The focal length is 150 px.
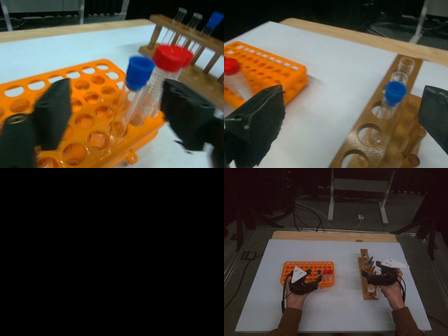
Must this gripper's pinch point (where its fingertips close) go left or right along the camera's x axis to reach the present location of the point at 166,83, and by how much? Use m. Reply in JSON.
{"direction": "right", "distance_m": 0.032}

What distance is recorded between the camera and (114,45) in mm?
373

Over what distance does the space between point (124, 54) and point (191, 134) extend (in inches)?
11.37

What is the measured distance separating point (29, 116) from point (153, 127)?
0.395 ft

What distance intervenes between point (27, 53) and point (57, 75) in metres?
0.15

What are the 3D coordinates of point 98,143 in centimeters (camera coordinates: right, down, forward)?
(-1.2, 5.2, 13.3)

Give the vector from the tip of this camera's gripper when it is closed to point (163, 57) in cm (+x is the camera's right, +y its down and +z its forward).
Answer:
(3.1, -2.5, -1.3)

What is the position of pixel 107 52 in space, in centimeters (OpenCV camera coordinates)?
(-1.1, -7.1, 34.2)

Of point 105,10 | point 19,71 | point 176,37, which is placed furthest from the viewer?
point 105,10

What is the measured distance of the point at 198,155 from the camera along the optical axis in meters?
0.19

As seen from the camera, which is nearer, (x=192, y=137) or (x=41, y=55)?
(x=192, y=137)

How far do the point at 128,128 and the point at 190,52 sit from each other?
0.274 ft

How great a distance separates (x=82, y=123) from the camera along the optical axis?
0.475 ft

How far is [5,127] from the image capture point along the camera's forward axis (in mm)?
58

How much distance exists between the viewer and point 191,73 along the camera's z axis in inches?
12.21

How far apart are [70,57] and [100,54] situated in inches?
2.54

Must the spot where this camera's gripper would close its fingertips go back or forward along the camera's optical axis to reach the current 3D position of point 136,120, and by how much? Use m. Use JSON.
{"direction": "forward", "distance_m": 0.029}

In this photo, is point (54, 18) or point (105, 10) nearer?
point (54, 18)

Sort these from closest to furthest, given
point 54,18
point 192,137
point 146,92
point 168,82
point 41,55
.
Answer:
point 192,137, point 168,82, point 146,92, point 41,55, point 54,18

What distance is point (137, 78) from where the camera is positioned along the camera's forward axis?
9.9 cm

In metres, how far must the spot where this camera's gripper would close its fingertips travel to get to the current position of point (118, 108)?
0.02

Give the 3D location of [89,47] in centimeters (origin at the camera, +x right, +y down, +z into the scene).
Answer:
(-5.2, -8.4, 34.3)

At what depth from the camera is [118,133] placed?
0.442 feet

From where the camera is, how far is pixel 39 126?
0.217 feet

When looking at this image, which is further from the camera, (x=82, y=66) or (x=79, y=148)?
(x=82, y=66)

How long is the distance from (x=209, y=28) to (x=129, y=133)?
0.23m

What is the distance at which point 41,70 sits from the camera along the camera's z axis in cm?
25.4
